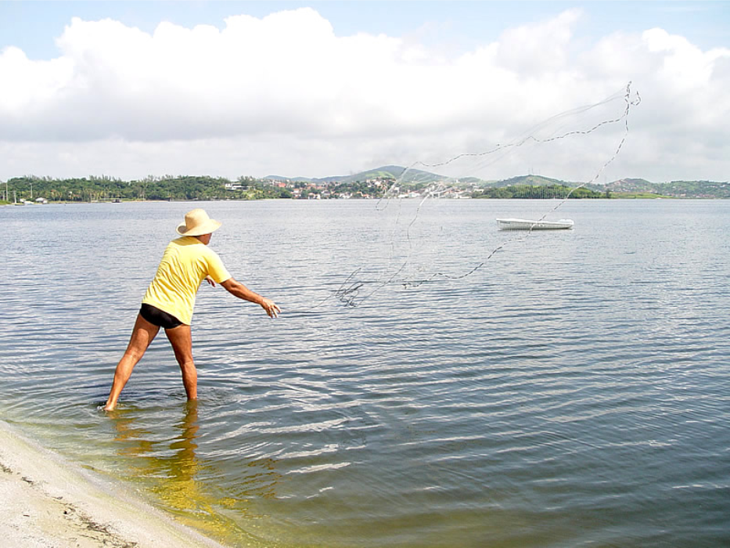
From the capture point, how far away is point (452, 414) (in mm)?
8648

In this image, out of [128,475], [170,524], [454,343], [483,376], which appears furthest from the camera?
[454,343]

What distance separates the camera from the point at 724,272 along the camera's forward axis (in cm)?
2503

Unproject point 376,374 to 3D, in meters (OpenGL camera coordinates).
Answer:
(0.19, -1.58, -10.54)

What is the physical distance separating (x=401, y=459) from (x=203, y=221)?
143 inches

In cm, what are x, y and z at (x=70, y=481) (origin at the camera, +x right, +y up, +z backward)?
(-267, -188, -606)

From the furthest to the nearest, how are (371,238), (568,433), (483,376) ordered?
(371,238)
(483,376)
(568,433)

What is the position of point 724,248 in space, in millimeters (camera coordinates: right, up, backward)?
(19432, 1373, -36094)

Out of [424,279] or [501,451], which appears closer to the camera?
[501,451]

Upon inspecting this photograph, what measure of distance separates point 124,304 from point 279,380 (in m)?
9.79

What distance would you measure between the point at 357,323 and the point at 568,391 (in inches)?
242

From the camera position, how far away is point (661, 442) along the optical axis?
7754 millimetres

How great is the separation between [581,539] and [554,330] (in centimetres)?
868

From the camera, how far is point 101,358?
38.5ft

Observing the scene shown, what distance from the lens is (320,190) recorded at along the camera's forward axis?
45.0m

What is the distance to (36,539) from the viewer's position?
4574mm

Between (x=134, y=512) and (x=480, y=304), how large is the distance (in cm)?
1270

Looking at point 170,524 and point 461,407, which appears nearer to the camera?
point 170,524

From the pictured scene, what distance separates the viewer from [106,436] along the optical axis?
25.6ft

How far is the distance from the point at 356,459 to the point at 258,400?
2415 millimetres

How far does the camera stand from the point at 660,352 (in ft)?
39.7

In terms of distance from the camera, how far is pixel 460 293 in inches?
757

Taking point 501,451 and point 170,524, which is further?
point 501,451
